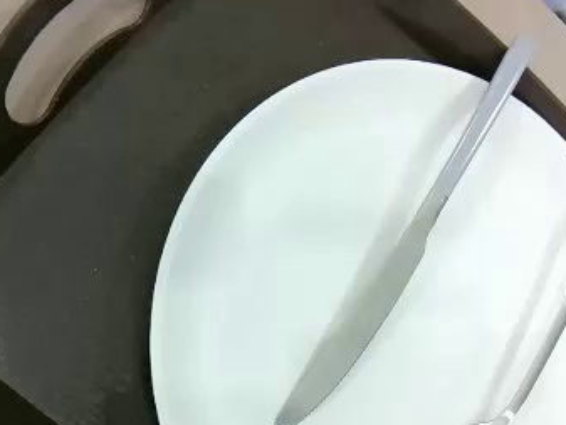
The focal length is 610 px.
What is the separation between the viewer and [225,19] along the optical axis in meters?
0.273

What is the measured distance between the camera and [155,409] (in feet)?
0.743

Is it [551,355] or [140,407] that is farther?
[551,355]

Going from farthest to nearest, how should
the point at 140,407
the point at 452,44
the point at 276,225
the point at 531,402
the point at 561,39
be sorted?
the point at 561,39, the point at 452,44, the point at 531,402, the point at 276,225, the point at 140,407

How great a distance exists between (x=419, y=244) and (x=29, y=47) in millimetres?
190

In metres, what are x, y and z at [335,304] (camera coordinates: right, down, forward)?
(0.022, 0.038, 0.252)

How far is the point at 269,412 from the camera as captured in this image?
231 mm

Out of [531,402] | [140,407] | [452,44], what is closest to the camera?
[140,407]

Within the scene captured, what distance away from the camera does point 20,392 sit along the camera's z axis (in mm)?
213

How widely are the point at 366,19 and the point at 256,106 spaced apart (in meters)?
0.079

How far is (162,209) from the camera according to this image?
0.803ft

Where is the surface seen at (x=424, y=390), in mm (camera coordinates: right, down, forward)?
(64, 78, 258)

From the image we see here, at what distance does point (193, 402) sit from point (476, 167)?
0.173m

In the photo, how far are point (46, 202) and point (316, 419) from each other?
0.141 meters

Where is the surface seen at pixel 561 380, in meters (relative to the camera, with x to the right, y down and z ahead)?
(0.142, 0.081, 0.278)

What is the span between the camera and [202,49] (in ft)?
0.871

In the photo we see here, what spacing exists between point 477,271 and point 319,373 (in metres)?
0.093

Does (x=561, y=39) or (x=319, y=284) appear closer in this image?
(x=319, y=284)

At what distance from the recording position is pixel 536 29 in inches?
13.01

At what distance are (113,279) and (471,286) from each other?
0.530 ft

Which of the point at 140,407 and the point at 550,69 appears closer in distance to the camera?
the point at 140,407

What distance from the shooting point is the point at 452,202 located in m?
0.283

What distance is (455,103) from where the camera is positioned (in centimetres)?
28.5
